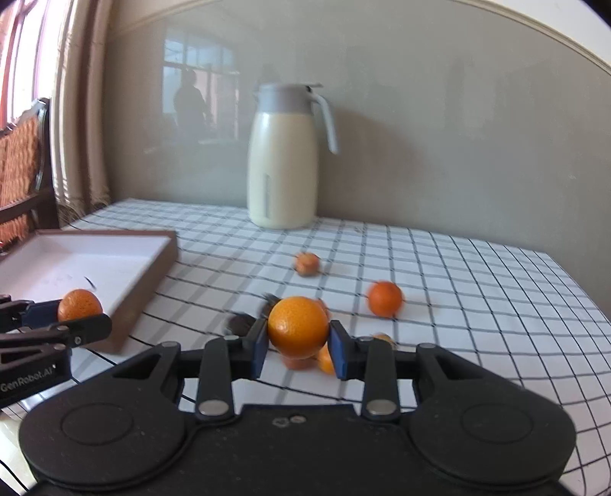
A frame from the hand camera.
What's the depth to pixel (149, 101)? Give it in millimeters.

610

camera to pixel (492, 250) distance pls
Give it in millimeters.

499

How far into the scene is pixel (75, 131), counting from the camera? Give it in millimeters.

566

